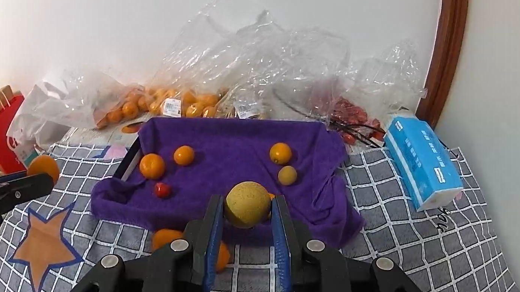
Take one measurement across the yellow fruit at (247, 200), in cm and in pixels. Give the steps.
Actual size ~ 2.4 cm
Endpoints: (247, 181), (247, 227)
Size in pixels = 227 - 181 = 46 px
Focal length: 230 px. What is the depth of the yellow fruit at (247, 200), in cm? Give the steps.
Depth = focal length * actual size / size in pixels = 230 * 2.4 / 46 = 12.0 cm
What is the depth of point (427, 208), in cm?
26.4
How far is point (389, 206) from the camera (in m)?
0.27
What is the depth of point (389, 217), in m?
0.26
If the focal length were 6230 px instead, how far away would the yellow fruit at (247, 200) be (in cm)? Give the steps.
Depth = focal length * actual size / size in pixels = 6230 * 2.4 / 46 = 325.0 cm
